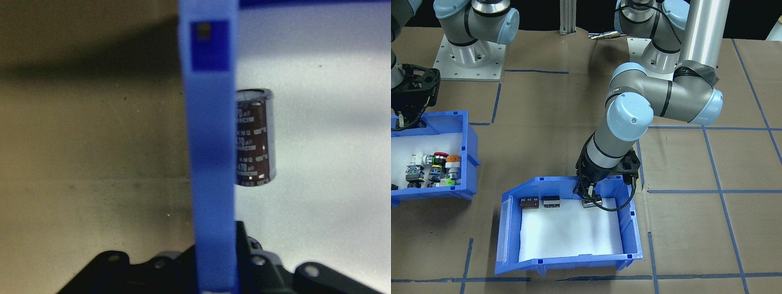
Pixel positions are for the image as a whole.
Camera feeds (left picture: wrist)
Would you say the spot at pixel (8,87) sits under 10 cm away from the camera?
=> no
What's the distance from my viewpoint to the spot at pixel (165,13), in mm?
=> Somewhere near 186 mm.
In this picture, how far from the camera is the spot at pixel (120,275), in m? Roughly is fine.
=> 0.11 m.
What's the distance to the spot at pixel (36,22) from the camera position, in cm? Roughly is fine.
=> 18 cm or so.
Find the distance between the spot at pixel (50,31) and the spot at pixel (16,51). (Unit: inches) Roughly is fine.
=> About 1 in.
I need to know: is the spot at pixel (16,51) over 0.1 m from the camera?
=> yes
